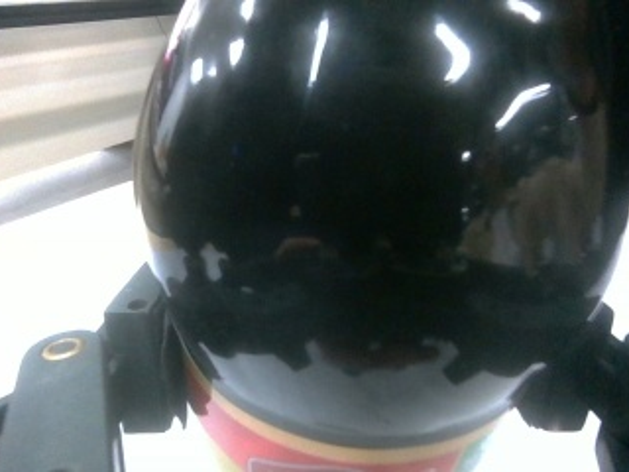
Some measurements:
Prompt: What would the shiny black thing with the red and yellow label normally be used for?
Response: It looks like a bottle, which is normally used for holding a liquid such as a drink or a sauce.

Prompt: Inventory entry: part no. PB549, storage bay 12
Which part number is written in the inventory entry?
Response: The part number in the entry is PB549.

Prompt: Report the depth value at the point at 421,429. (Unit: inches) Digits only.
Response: 2.5

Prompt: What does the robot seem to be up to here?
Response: It seems to be picking up or handling a shiny, dark bottle.

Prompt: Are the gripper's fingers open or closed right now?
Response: The gripper is open, with its fingers spread wide apart.

